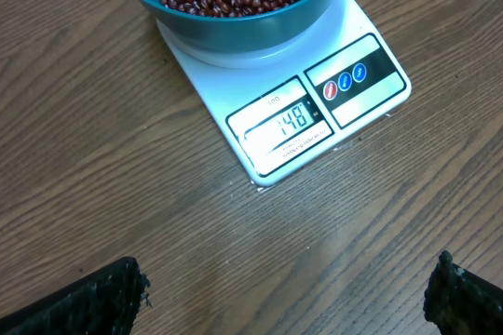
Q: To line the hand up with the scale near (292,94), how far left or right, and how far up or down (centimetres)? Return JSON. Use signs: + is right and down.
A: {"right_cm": 0.2, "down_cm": -2.0}
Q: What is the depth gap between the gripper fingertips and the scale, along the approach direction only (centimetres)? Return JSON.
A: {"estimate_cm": 16.9}
